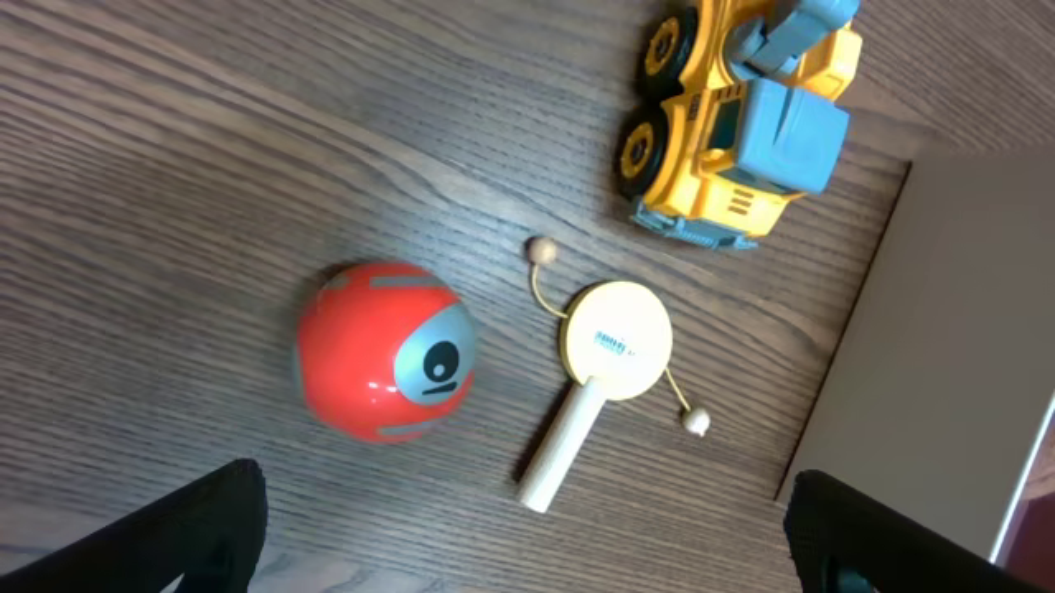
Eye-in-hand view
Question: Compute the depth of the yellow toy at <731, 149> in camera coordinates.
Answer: 17.6 centimetres

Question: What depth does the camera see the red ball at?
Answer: 15.3 centimetres

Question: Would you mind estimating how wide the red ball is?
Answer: 5.2 centimetres

